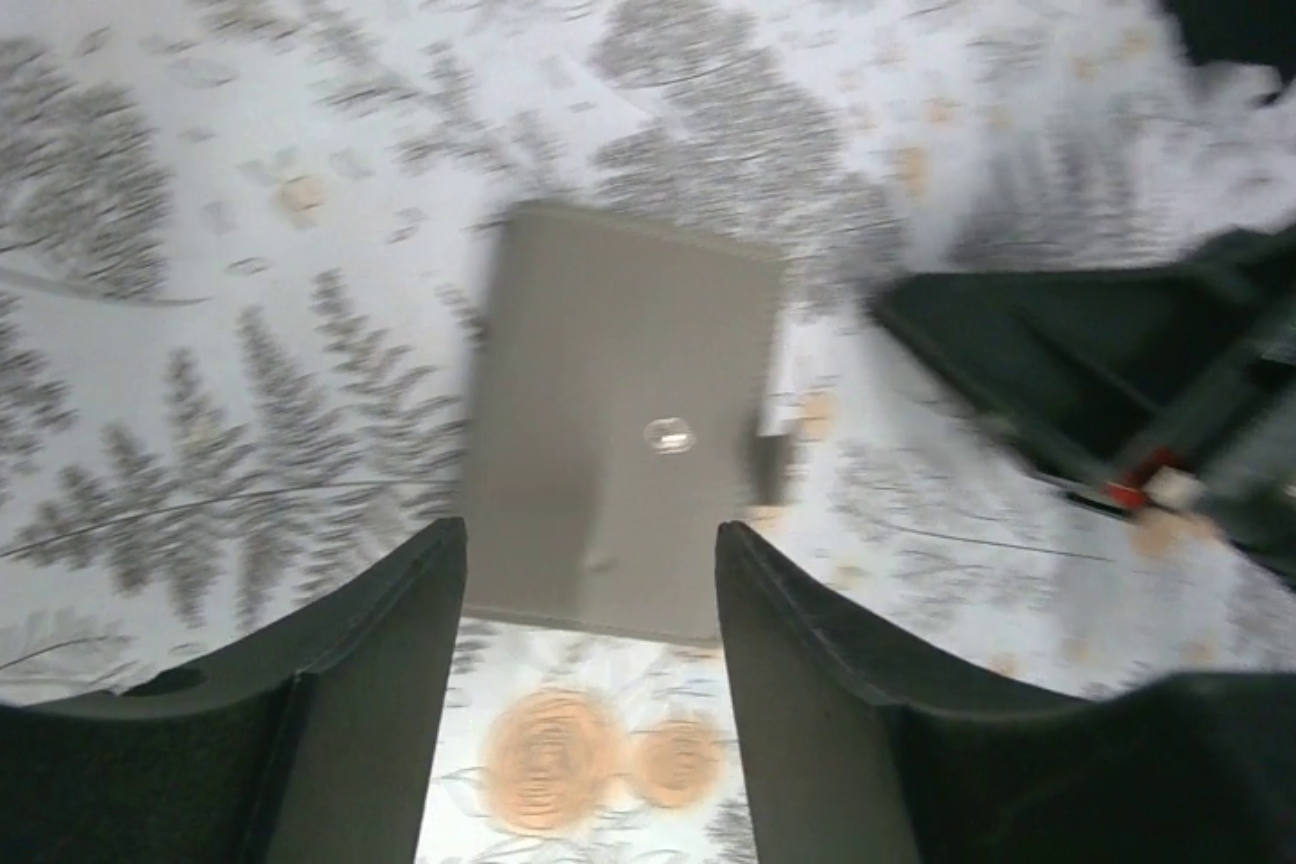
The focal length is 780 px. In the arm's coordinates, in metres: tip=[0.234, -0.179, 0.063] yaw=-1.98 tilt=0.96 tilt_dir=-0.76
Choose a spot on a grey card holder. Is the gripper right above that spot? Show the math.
Grey card holder: at (618, 395)
Spot straight below the gripper: (495, 513)
Offset right in the picture ≈ 0.036 m
Offset up in the picture ≈ 0.032 m
Picture right, in the arm's axes = (cos(yaw), sin(yaw)) = (cos(-1.98), sin(-1.98)) = (-0.398, -0.917)
Picture up, in the arm's axes = (-sin(yaw), cos(yaw)) = (0.917, -0.398)
Move = offset right × picture right + offset up × picture up = 0.036 × (-0.398, -0.917) + 0.032 × (0.917, -0.398) = (0.015, -0.046) m
Target = tip + move = (0.234, -0.179) + (0.015, -0.046) = (0.249, -0.225) m
Length of the move = √(0.015² + (-0.046)²) = 0.048 m
Lined up (within 0.02 m)? 0.048 ≥ 0.02, so no
